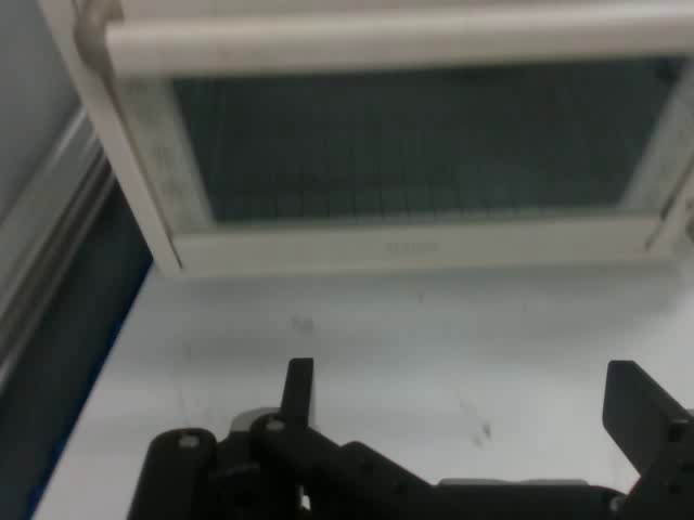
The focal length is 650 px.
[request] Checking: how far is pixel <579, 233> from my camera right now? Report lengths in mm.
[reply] 479 mm.
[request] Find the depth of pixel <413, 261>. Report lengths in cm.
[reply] 49.3 cm.
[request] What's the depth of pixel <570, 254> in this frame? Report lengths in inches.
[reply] 19.5 in.
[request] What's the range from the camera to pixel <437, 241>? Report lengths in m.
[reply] 0.479 m.
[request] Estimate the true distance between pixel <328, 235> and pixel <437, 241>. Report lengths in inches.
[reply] 3.2 in.
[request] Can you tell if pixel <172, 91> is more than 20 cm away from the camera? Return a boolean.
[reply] True
